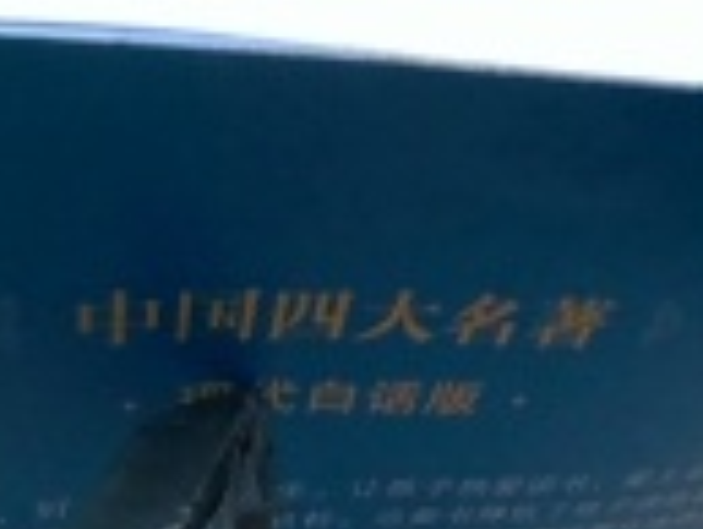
Who is nearer to the camera, the spot at pixel <318, 466> or the spot at pixel <62, 477>?
spot at pixel <62, 477>
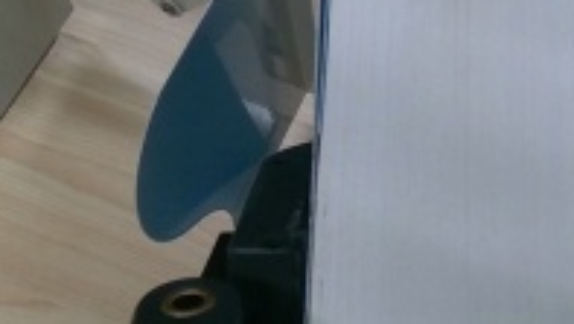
Who is nearer to the camera, the end plate @ <237, 91> or the spot at pixel <123, 176>?
end plate @ <237, 91>
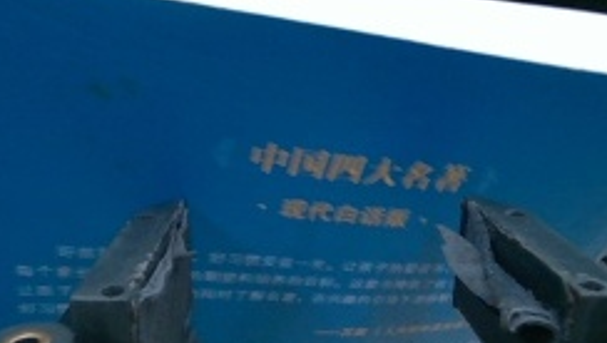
Who is nearer to the camera, the spot at pixel <302, 299> or the spot at pixel <202, 219>?
spot at pixel <202, 219>
